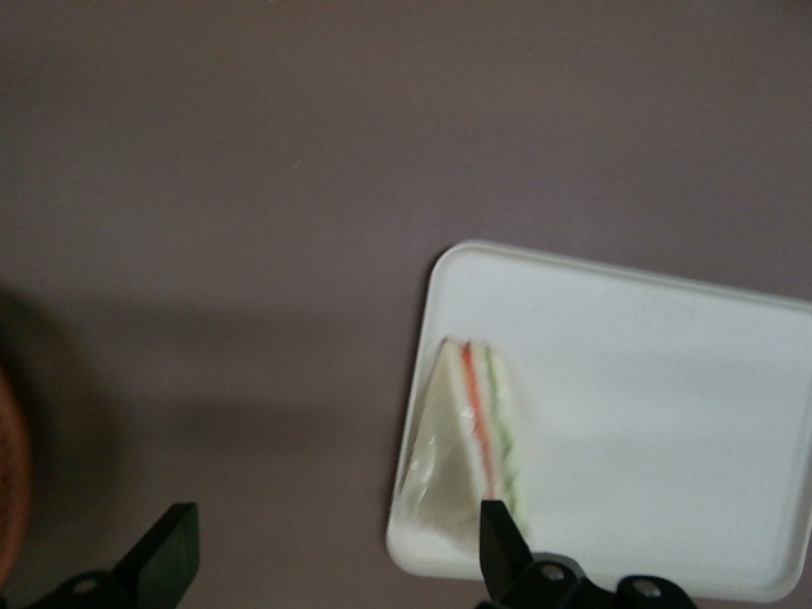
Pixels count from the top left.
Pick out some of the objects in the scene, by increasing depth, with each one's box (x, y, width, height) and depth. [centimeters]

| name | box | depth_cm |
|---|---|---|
| wrapped sandwich | [398, 339, 127, 210] | 39.4 |
| white tray | [387, 242, 425, 359] | 41.8 |

